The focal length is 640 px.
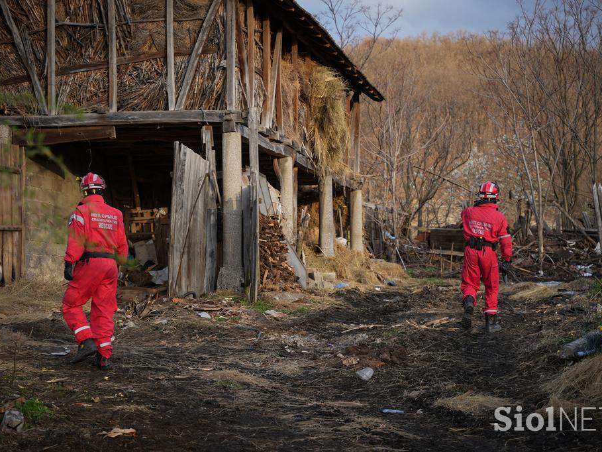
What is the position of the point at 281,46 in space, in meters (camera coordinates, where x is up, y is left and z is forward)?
(4.19, 0.45, 14.86)

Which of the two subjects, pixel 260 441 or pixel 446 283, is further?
pixel 446 283

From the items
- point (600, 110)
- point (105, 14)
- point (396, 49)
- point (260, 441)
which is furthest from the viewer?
point (396, 49)

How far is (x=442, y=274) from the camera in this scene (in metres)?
19.5

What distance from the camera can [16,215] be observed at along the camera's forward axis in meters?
12.3

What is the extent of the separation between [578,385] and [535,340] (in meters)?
2.66

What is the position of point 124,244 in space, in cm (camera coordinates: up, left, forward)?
(-20, 187, 675)

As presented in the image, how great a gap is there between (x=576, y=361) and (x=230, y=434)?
3.43 m

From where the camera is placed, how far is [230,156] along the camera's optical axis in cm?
1197

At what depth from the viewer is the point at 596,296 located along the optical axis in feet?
33.1

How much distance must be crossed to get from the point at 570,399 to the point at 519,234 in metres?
15.9

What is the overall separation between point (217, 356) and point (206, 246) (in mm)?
4771

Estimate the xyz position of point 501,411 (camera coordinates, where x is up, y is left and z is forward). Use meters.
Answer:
(-1.43, -1.55, 4.89)

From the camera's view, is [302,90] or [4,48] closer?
[4,48]

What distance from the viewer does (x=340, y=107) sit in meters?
17.3

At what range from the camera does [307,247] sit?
715 inches

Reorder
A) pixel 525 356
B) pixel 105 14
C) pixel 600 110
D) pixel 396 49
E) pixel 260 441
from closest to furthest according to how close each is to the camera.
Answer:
pixel 260 441
pixel 525 356
pixel 105 14
pixel 600 110
pixel 396 49

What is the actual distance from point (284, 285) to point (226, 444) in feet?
27.0

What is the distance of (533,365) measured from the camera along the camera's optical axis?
248 inches

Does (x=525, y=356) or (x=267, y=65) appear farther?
(x=267, y=65)

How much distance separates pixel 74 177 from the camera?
13.8 m

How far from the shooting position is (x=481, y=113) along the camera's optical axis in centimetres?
3915

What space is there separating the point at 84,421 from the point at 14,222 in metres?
8.91
